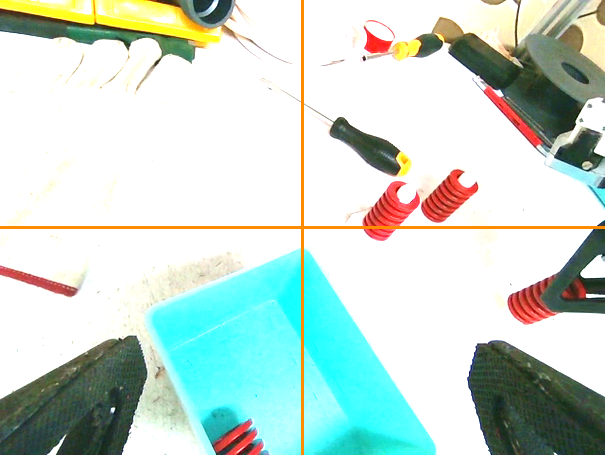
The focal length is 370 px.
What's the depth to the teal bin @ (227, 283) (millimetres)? 218
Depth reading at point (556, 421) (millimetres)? 67
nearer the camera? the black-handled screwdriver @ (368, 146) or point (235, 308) point (235, 308)
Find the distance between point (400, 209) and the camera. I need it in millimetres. 307
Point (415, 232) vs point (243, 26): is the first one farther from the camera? Nope
